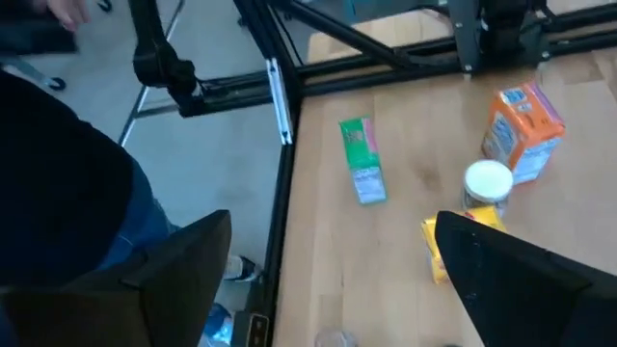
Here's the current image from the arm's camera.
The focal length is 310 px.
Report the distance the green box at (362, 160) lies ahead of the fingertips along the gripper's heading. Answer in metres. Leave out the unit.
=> 0.260
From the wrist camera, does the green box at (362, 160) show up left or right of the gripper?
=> right
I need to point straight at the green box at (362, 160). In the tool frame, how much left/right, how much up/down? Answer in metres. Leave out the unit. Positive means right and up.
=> [0.056, -0.063]
